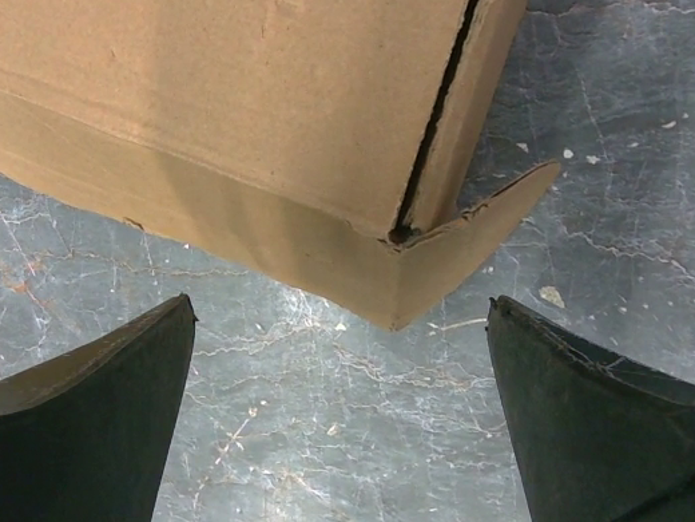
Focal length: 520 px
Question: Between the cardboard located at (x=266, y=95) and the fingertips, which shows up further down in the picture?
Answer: In the picture, the fingertips appear further down.

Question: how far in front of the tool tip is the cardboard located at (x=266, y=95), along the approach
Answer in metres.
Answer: 0.019 m from the fingertips.

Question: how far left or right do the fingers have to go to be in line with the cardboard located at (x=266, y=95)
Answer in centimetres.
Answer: Estimate: 1.6 cm left.

